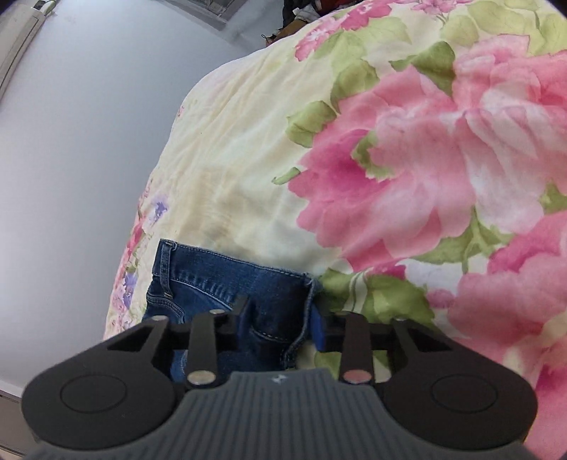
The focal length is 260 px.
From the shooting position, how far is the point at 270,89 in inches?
10.04

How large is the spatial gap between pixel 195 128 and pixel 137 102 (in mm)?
1336

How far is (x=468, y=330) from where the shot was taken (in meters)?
0.08

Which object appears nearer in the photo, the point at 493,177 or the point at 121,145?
the point at 493,177

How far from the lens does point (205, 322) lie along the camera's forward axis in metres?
0.09

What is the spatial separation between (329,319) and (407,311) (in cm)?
4.1

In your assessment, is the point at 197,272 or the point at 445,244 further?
the point at 197,272

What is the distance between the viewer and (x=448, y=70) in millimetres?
108

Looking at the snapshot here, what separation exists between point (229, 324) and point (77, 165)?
1.82 meters

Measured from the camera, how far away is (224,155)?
0.28 meters

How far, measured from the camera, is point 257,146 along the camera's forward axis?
0.23 metres

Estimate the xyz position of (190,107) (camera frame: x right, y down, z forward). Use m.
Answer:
(-0.215, -0.306, 0.547)

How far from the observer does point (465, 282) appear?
3.41 inches

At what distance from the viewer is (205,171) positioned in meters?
0.29

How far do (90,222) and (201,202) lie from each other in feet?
5.42

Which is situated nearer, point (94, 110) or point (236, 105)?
point (236, 105)

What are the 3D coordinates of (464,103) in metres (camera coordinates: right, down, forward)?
(0.096, -0.070, 0.101)

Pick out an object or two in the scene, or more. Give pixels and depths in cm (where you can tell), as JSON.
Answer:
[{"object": "pants", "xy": [226, 279]}, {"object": "bedspread", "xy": [255, 176], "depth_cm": 22.0}]
